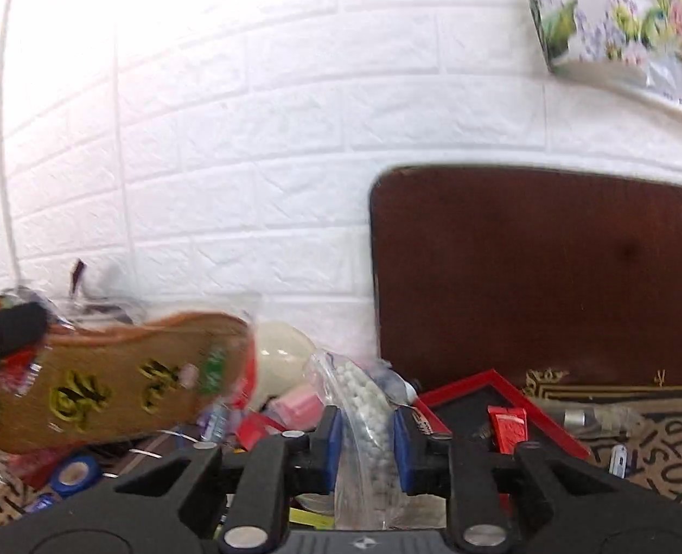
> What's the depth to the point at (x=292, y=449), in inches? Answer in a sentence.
In this image, the depth of the point at (x=292, y=449) is roughly 3.5 inches.
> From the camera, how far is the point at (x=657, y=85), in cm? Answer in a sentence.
The point at (x=657, y=85) sits 26.2 centimetres from the camera.
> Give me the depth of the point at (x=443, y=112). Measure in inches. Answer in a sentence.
The distance from the camera to the point at (x=443, y=112) is 13.3 inches.
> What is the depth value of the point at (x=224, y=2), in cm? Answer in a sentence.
The estimated depth of the point at (x=224, y=2) from the camera is 35.1 centimetres.
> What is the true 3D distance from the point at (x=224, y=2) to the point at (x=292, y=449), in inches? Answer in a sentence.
The vector from the point at (x=224, y=2) to the point at (x=292, y=449) has a length of 17.3 inches.
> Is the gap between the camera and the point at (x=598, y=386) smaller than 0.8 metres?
yes
